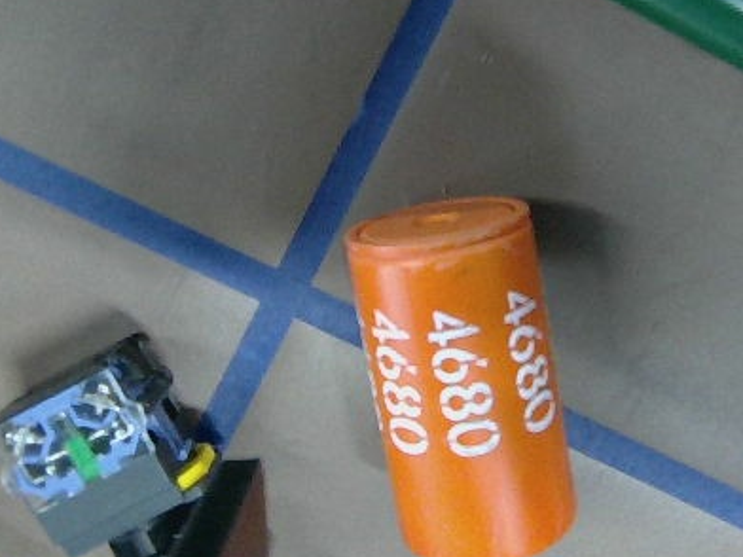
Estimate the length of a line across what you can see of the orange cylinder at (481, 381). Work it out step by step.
Real size ~ 4.4 cm
Endpoints: (374, 400), (555, 368)
Size in pixels = sqrt((555 - 374)**2 + (400 - 368)**2) = 184 px
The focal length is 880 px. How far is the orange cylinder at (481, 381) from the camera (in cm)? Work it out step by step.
Depth = focal length * real size / size in pixels = 880 * 4.4 / 184 = 21.0 cm
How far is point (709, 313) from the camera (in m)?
0.25
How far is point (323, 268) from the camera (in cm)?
23.7
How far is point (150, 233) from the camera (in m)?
0.23
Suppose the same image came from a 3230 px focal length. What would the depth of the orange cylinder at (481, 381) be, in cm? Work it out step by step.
Depth = focal length * real size / size in pixels = 3230 * 4.4 / 184 = 77.2 cm
